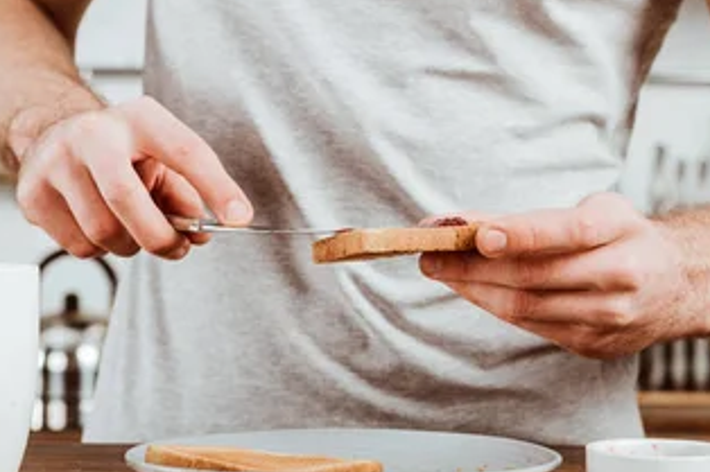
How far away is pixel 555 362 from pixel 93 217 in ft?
1.39

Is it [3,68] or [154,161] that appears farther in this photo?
[3,68]

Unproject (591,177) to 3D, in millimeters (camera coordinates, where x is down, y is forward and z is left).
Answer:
(-48, 1340, -192)

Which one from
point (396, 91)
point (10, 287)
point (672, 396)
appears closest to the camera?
point (10, 287)

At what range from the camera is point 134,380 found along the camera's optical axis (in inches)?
53.7

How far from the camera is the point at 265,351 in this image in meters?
1.30

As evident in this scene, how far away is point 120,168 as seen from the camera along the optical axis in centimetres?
99

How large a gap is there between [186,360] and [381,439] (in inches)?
13.4

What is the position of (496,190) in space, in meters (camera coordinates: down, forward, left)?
(-0.04, 1.29, -0.11)

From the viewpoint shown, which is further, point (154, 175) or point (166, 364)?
point (166, 364)

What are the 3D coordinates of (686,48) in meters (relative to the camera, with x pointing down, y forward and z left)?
(-0.35, 3.07, -0.62)

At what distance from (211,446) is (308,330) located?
1.08 ft

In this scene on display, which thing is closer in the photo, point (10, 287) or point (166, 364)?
point (10, 287)

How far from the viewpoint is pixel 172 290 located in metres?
1.35

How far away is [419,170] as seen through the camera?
4.23ft

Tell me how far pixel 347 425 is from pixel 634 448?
394 mm

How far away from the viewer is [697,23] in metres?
3.06

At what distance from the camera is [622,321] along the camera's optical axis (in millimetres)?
970

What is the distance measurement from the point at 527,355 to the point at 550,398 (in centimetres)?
4

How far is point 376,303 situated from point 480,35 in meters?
0.22

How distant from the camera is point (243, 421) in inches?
51.3

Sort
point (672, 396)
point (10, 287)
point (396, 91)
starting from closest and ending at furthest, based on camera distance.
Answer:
point (10, 287)
point (396, 91)
point (672, 396)

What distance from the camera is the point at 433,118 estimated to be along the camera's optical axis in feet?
4.22
